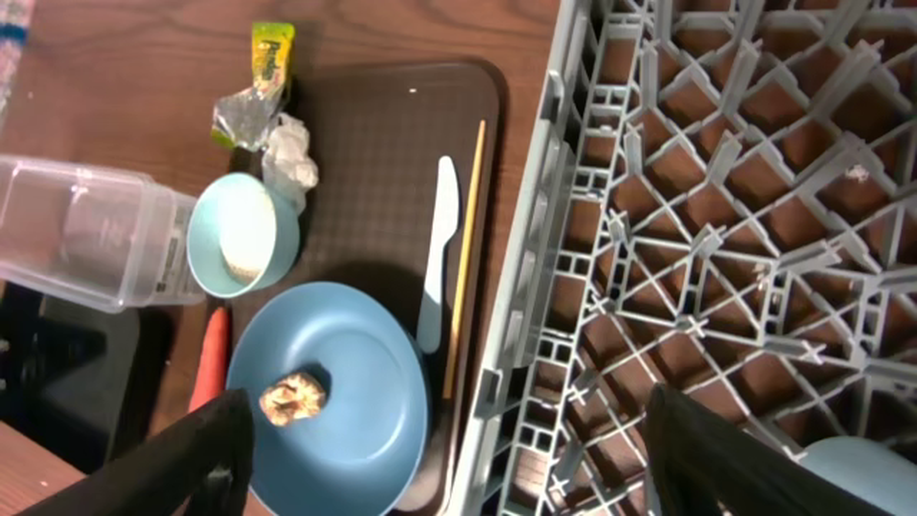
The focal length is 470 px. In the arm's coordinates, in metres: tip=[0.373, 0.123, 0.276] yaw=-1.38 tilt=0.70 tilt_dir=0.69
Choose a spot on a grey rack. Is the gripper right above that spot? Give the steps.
Grey rack: pixel (731, 263)
Going straight down, the gripper lands at: (594, 360)
Error right in the image ≈ 0.096 m
Error up in the image ≈ 0.068 m
Image right, in the arm's axes = (cos(yaw), sin(yaw)) = (cos(-1.38), sin(-1.38)) = (0.190, -0.982)
Image up, in the arm's axes = (-sin(yaw), cos(yaw)) = (0.982, 0.190)
Move = error right * image right + error up * image up = 0.096 * (0.190, -0.982) + 0.068 * (0.982, 0.190) = (0.085, -0.081) m
New position = tip + move = (0.373, 0.123) + (0.085, -0.081) = (0.458, 0.042) m
Distance to move = sqrt(0.085^2 + (-0.081)^2) = 0.117 m
Lined up (within 0.02 m)? 0.117 >= 0.02, so no
